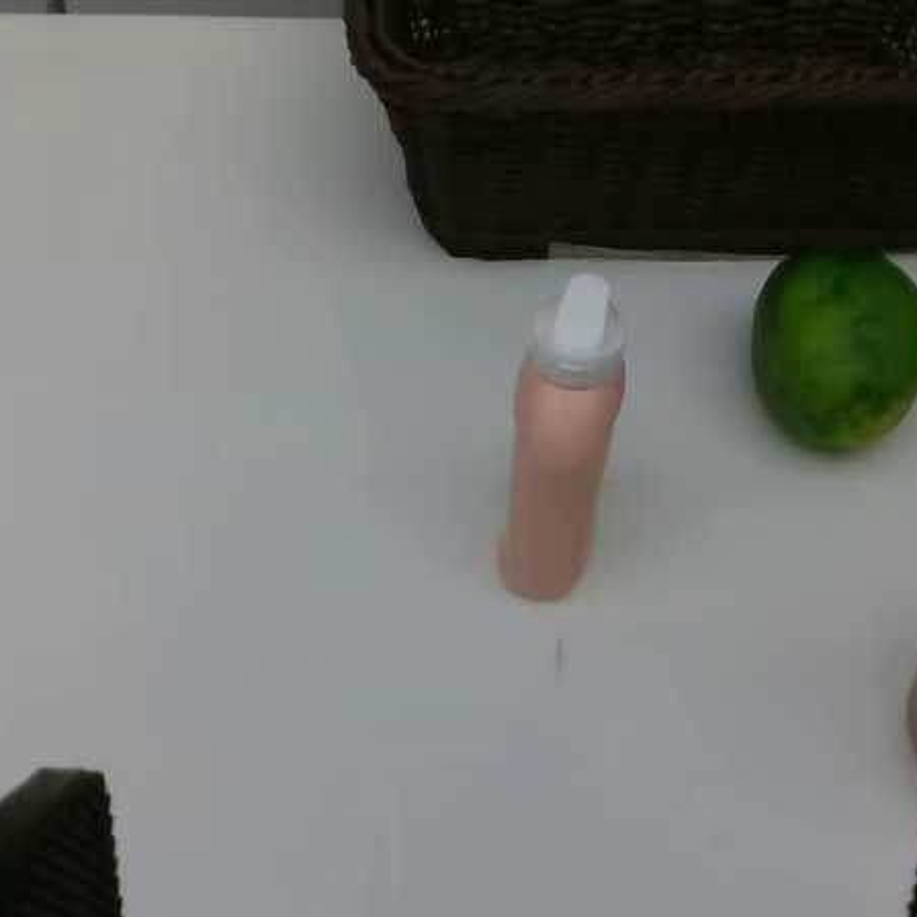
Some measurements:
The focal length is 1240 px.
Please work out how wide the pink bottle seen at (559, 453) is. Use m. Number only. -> 0.029
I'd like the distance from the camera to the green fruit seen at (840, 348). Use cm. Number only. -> 44.2
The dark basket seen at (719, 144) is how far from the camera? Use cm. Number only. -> 48.0
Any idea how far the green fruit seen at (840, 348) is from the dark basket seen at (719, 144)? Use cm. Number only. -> 9.9
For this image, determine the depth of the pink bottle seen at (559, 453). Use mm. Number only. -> 368
